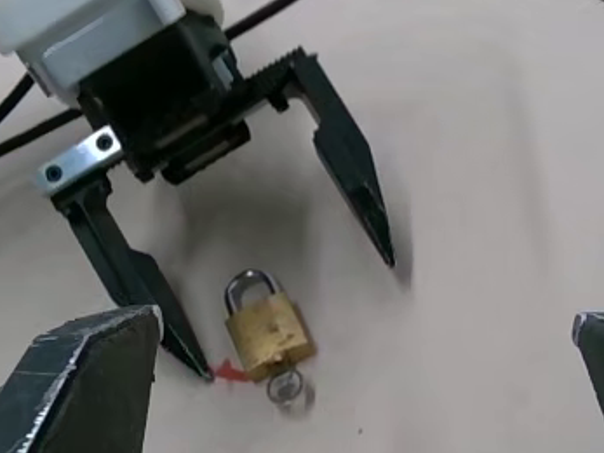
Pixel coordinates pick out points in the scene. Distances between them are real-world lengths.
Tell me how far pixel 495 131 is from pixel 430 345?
9.3 centimetres

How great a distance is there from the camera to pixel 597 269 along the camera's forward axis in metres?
0.21

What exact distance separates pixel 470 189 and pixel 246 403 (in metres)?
0.11

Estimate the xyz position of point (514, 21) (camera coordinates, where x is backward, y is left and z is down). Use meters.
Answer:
(-0.299, -0.090, -0.086)

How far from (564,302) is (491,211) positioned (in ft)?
0.14

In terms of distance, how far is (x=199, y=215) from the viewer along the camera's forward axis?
10.43 inches

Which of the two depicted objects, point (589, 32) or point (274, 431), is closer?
point (274, 431)

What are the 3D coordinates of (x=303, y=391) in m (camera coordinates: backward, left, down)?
(-0.211, -0.001, 0.051)

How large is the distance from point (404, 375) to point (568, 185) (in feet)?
0.29

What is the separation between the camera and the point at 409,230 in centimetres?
24.0

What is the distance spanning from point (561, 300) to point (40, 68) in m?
0.16

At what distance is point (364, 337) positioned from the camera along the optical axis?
0.22 m

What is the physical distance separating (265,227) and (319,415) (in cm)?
7.8

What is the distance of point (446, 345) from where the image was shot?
0.21 meters

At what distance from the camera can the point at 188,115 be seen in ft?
0.68

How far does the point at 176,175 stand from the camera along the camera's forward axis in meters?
0.23

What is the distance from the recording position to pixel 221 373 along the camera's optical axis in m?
0.22

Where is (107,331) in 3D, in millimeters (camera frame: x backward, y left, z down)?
(-83, 23, 13)

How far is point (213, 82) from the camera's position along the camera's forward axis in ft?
0.67

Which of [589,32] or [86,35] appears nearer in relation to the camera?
[86,35]
